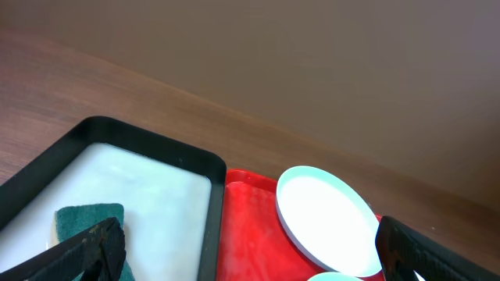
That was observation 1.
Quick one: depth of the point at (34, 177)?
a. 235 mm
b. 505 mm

a

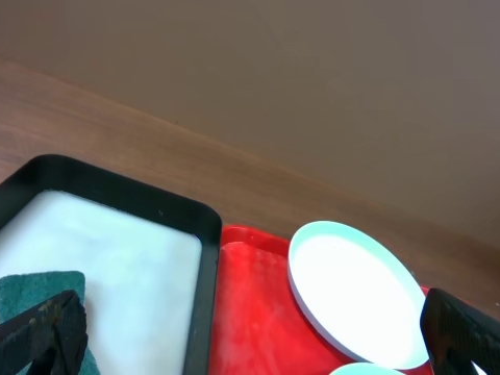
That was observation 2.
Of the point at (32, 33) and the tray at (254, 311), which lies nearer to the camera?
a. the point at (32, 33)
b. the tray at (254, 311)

b

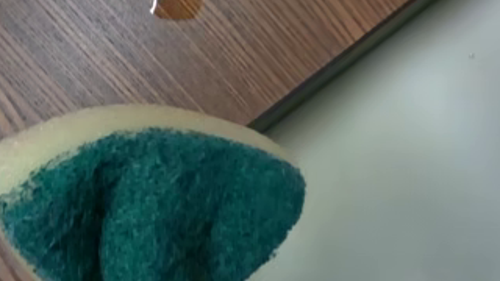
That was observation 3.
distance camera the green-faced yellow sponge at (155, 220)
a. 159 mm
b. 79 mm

b

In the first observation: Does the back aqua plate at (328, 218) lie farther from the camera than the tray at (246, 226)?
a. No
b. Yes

b

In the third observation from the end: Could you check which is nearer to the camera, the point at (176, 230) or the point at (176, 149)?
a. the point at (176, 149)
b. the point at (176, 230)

b

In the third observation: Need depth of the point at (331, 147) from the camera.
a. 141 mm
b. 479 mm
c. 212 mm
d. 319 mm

c

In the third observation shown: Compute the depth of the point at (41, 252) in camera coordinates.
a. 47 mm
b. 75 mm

b

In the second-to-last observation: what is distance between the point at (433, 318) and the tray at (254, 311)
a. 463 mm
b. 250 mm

b

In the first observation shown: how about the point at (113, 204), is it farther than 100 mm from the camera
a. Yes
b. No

a

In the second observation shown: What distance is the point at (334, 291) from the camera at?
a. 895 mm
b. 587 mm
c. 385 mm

c

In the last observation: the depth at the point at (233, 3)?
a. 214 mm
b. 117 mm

a

